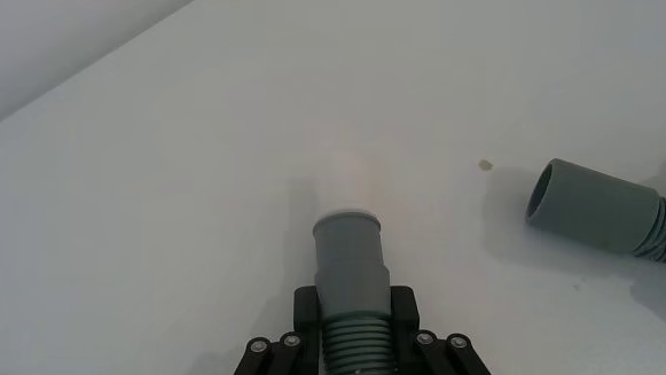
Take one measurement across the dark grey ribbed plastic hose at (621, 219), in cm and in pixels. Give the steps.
True span ≈ 2.9 cm
Opposite edges: (611, 252), (633, 182)
Span in pixels = √((633 − 611)² + (252 − 182)²) = 73 px
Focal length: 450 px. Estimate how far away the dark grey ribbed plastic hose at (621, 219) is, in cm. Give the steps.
Depth = focal length × true span ÷ span in pixels = 450 × 2.9 ÷ 73 = 17.9 cm
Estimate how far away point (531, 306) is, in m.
0.181
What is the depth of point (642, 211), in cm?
16.7
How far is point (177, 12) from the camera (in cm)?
21.5
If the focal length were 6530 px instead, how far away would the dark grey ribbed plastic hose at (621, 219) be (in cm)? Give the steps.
Depth = focal length × true span ÷ span in pixels = 6530 × 2.9 ÷ 73 = 259.4 cm
